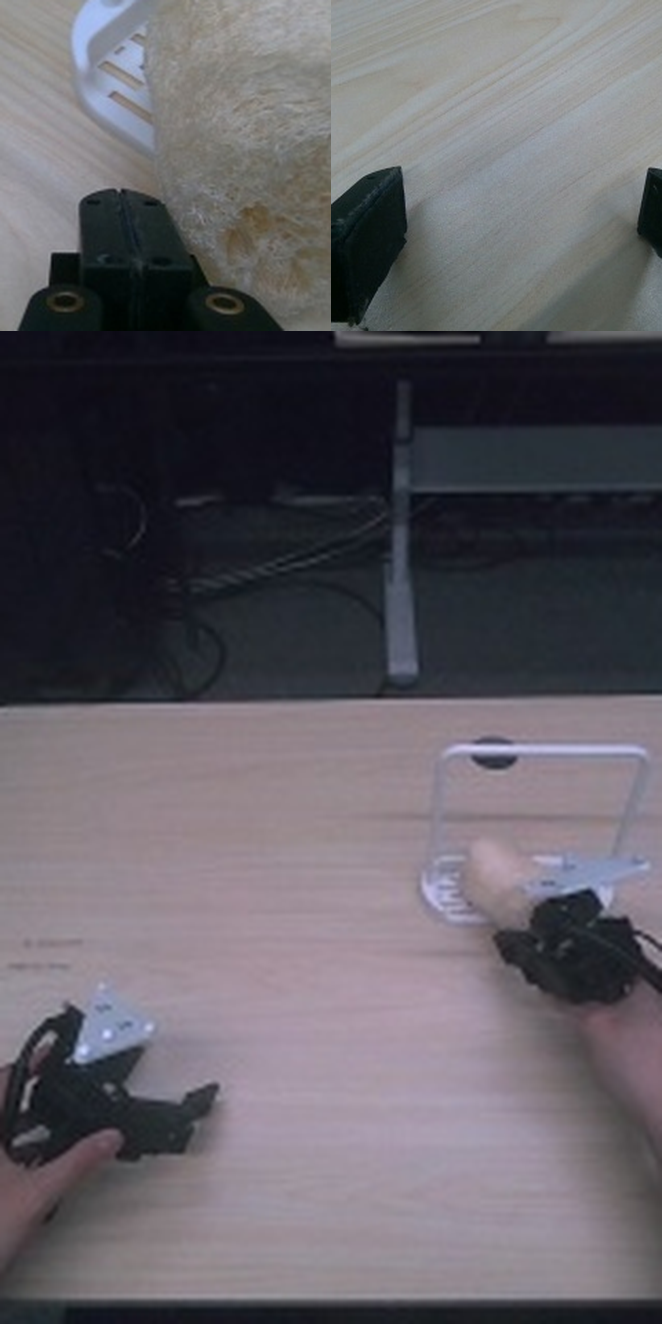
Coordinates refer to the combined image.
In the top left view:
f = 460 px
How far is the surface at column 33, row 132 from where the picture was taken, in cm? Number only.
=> 14.4
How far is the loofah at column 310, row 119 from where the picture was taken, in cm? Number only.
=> 8.8
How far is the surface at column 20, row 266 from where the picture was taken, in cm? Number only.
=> 12.1
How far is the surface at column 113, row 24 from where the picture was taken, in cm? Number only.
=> 15.8
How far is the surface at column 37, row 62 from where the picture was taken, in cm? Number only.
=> 16.0
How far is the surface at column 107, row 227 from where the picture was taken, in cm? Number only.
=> 8.5
